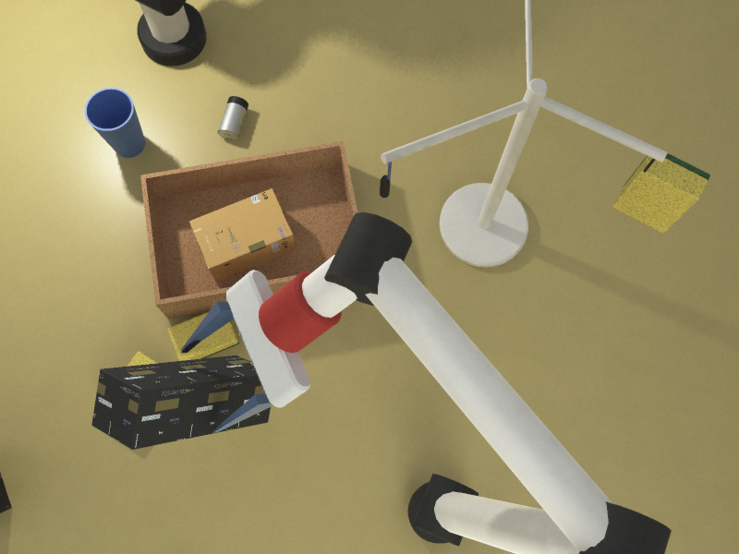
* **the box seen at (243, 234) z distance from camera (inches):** 45.3
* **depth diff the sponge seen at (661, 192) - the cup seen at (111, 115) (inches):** -13.0
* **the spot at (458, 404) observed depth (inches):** 27.7
